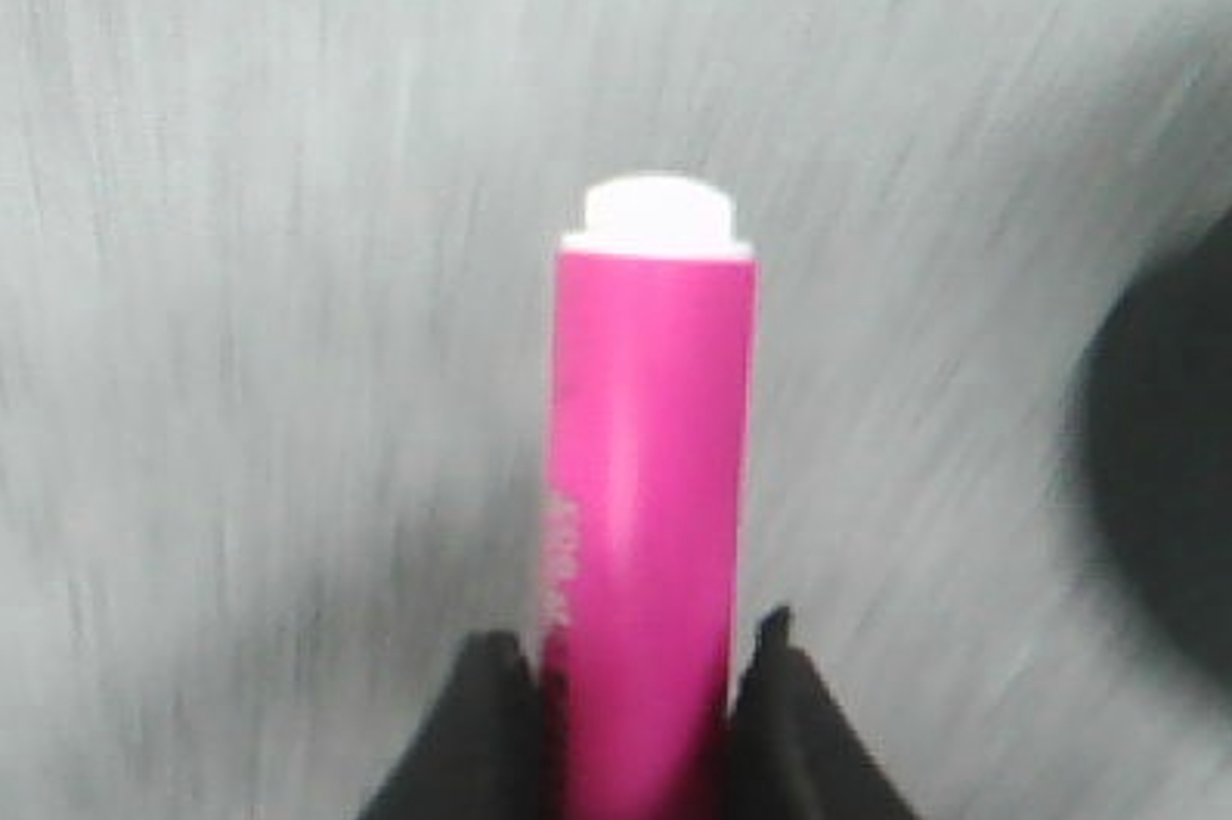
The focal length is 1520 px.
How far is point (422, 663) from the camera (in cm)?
23.5
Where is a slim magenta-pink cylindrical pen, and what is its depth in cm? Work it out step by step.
Position in the image: (654, 276)
Endpoints: (542, 646), (727, 656)
Size in the image = √((727 − 542)² + (656 − 646)²) = 185 px
Physical size ≈ 1.4 cm
Distance = focal length × physical size ÷ size in the image = 1520 × 1.4 ÷ 185 = 11.5 cm
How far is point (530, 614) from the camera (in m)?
0.237
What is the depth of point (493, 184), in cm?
25.9
